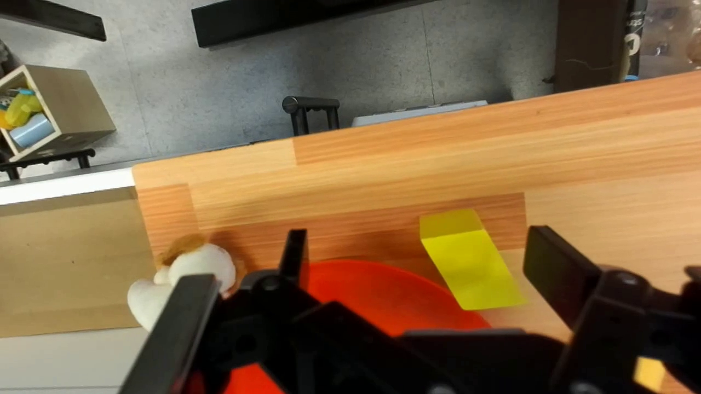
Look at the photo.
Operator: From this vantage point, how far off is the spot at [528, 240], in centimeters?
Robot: It's 15.9 centimeters away.
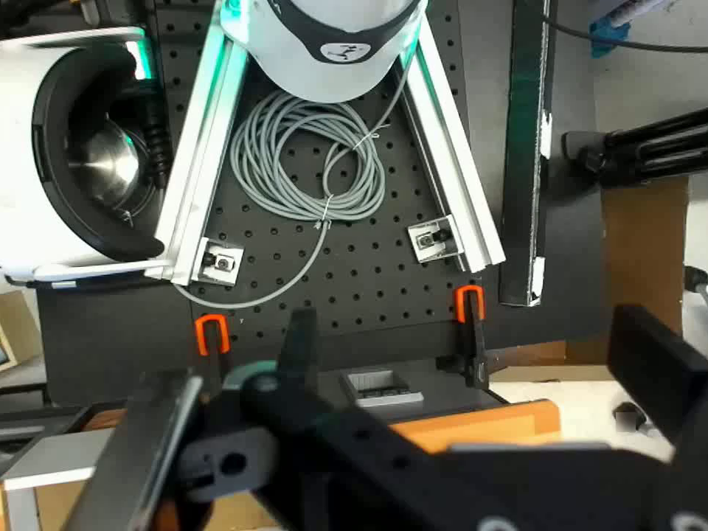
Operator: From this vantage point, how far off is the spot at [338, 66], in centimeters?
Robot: It's 40.3 centimeters away.
